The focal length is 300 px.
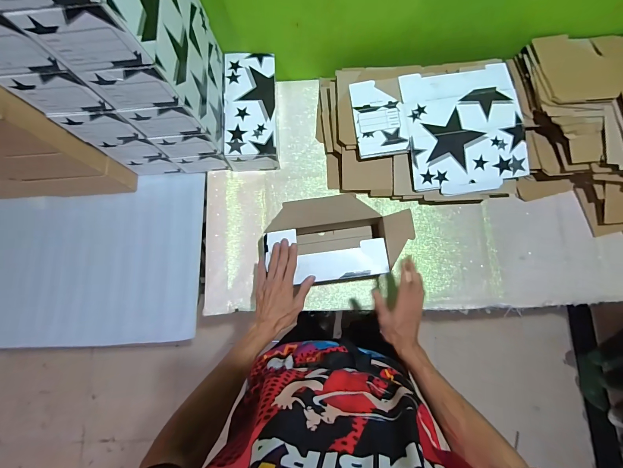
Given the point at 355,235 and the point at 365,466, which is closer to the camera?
the point at 365,466

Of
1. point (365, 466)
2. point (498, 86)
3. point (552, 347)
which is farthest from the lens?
point (552, 347)

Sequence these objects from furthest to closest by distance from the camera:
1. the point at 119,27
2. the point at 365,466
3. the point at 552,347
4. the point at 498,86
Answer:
the point at 552,347, the point at 498,86, the point at 119,27, the point at 365,466

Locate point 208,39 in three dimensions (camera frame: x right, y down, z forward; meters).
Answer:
(-0.222, -0.417, 0.642)

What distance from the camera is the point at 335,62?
0.773 meters

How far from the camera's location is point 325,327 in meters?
1.422

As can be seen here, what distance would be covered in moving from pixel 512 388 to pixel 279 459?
5.311 ft

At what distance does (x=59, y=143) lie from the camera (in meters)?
0.563

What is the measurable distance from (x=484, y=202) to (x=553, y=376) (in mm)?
1213

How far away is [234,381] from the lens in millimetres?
494

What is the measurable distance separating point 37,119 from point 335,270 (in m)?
0.602

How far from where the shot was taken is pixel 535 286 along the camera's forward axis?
72.9cm

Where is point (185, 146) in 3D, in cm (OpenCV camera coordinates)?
(-27.6, -19.1, 65.4)

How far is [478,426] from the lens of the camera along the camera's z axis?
0.432 meters

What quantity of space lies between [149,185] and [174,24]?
42.2cm

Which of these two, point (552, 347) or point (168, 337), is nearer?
point (168, 337)

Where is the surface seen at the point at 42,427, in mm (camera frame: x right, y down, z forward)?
(-1315, 945, 1467)

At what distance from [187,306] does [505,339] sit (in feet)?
4.805

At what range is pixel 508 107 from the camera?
699 millimetres

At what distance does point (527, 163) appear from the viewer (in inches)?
27.53

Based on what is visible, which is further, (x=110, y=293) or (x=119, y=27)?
(x=110, y=293)

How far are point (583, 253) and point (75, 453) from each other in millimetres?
2148

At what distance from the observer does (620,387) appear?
3.733 ft
